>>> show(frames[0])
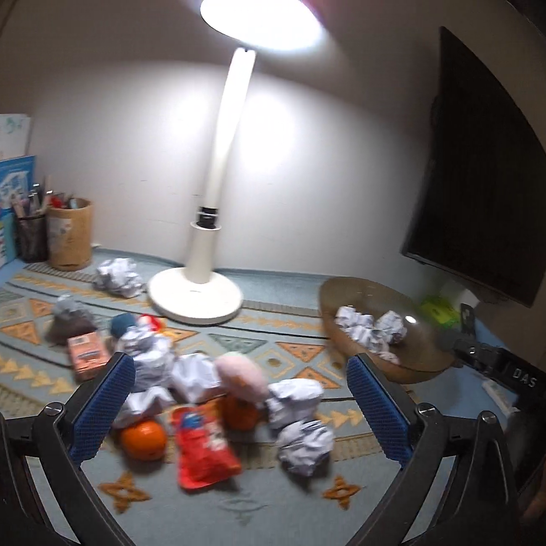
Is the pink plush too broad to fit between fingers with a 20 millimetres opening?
yes
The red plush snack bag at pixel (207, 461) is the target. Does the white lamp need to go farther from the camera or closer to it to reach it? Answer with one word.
closer
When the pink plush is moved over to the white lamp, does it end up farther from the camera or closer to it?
farther
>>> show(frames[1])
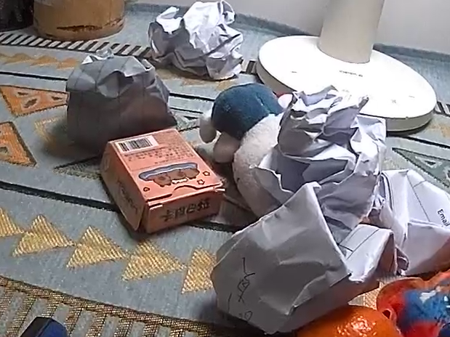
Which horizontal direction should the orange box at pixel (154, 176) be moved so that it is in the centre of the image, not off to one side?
right
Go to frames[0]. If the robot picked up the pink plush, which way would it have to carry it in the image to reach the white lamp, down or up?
up
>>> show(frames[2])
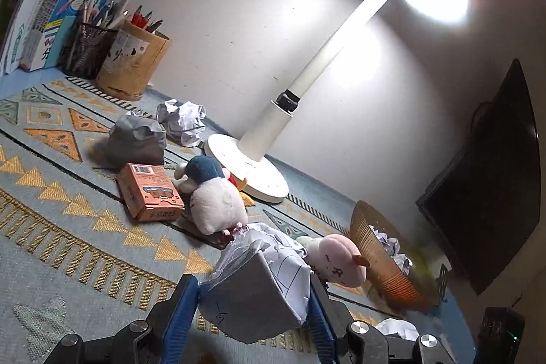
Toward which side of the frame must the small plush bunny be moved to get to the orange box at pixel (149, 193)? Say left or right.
left
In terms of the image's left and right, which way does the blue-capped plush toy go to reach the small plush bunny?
right
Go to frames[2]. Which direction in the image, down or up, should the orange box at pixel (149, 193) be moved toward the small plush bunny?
down
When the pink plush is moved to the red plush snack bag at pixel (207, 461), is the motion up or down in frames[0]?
down
